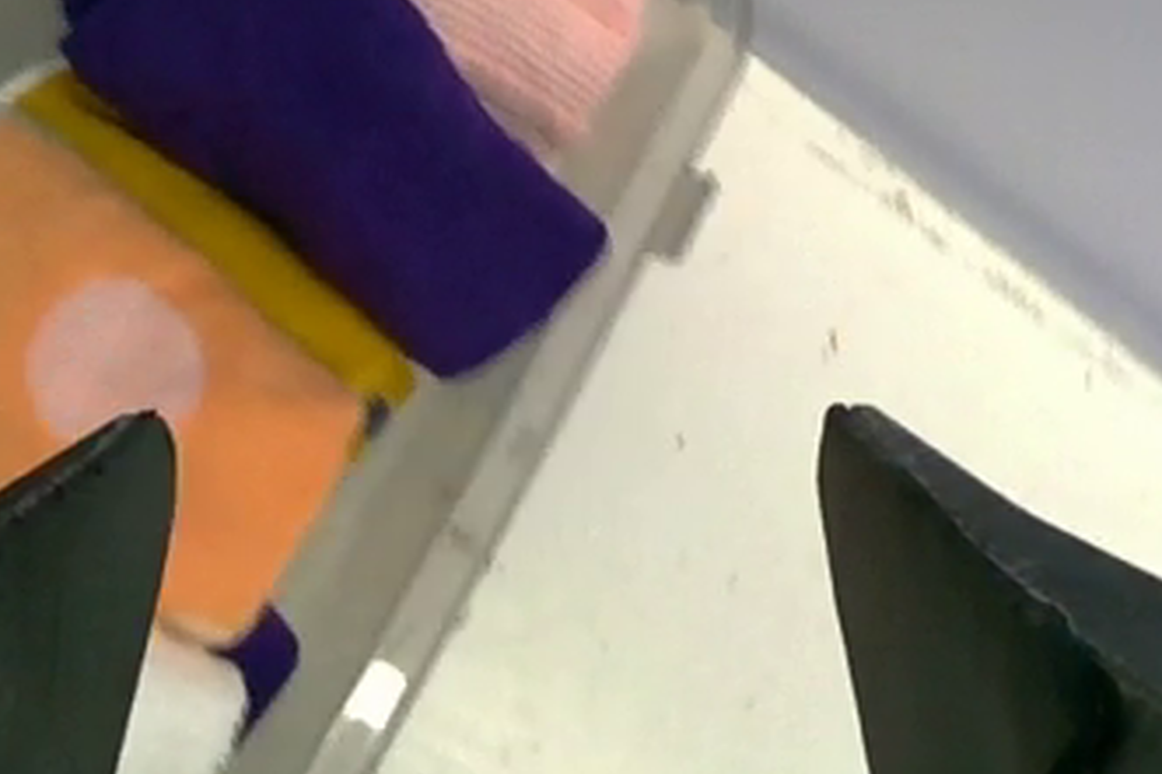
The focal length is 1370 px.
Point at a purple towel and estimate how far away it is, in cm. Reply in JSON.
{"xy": [246, 29], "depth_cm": 36.7}
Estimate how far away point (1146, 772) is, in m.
0.071
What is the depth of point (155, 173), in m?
0.395
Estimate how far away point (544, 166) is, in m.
0.403
